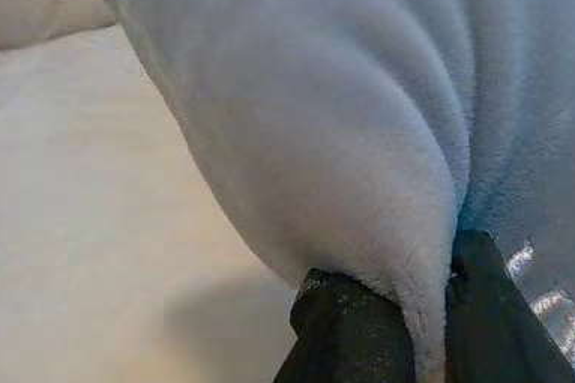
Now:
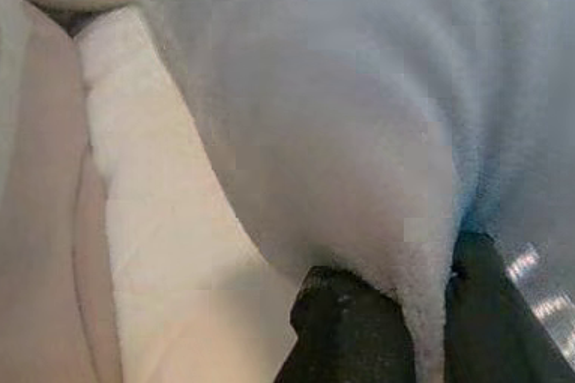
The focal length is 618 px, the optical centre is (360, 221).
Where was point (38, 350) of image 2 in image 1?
out of view
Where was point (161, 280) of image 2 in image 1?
[14, 358]
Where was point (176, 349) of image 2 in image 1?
out of view
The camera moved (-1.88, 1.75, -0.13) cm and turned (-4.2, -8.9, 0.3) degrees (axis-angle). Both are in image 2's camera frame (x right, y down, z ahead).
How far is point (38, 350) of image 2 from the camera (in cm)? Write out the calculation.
In image 1: out of view, so can't triangulate
Estimated depth ≈ 35.1 cm
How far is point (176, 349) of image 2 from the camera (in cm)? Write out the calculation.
In image 1: out of view, so can't triangulate
Estimated depth ≈ 37.0 cm
